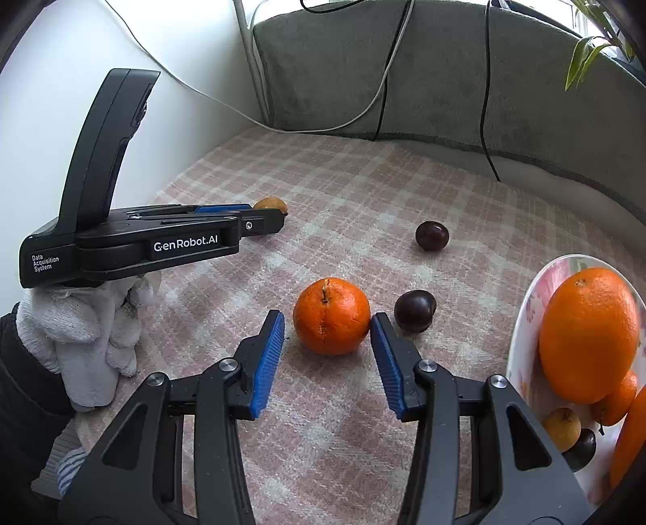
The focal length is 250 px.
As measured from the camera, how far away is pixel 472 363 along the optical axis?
11.3cm

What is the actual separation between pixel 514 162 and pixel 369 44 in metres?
0.215

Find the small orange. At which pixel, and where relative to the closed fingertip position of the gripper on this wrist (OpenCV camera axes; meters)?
(331, 316), offset (0.002, -0.008, -0.016)

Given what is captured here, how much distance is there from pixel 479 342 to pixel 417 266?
67 mm

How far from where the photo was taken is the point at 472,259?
15.7cm

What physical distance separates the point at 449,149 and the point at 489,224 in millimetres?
122

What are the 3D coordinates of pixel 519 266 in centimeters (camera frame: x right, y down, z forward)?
(14.7, 0.8, 14.6)

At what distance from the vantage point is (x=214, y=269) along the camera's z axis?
18.6 cm

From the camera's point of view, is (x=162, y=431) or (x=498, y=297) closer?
(x=162, y=431)

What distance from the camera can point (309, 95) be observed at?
1.036 ft

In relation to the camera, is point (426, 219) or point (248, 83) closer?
point (426, 219)

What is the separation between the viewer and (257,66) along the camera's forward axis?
31.6 cm

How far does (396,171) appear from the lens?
240 millimetres

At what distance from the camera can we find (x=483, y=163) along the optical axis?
0.740 ft

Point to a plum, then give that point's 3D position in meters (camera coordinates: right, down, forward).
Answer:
(416, 311), at (0.048, 0.029, 0.123)

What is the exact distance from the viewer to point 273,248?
19.3 centimetres

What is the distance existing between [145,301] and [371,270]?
0.149 meters

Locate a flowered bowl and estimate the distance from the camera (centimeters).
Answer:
(525, 323), 9.0 centimeters

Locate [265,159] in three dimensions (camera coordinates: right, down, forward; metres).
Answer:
(-0.078, -0.125, 0.300)

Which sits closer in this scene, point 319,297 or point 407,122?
point 319,297
